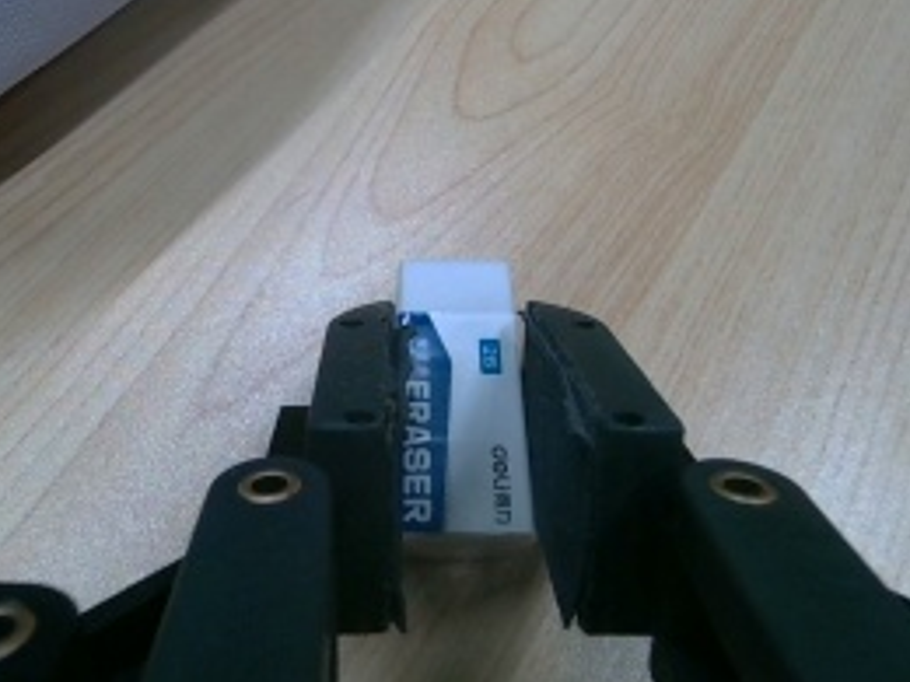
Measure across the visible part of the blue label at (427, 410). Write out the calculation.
Actual size: about 2.7 cm
Edge pixels: (427, 316), (427, 529)
Size in the image = 529 - 316 = 213 px
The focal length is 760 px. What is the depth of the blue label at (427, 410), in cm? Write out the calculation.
Distance = focal length * actual size / size in the image = 760 * 2.7 / 213 = 9.6 cm
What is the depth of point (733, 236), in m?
0.133
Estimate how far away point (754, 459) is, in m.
0.111
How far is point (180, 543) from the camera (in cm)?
10.5
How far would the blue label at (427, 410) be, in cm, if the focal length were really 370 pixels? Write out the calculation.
Distance = focal length * actual size / size in the image = 370 * 2.7 / 213 = 4.7 cm
